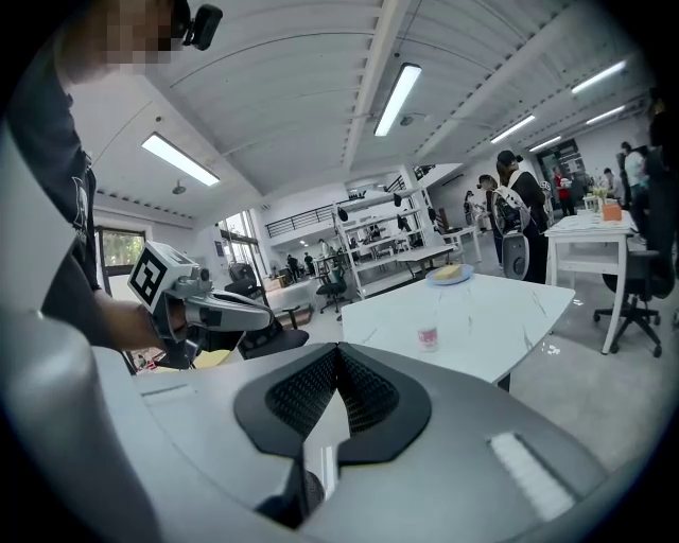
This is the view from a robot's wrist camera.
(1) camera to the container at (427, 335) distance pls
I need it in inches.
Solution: Its depth is about 13.3 inches.
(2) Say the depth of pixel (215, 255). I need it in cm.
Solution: Looks like 373.0 centimeters.
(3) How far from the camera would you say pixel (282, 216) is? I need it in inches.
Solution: It's roughly 185.5 inches from the lens.
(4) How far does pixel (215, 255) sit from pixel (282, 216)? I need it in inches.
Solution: The distance is about 88.7 inches.
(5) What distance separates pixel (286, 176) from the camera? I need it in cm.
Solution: Pixel (286, 176) sits about 303.5 centimeters away.
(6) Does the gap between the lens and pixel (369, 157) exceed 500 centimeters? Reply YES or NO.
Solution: NO
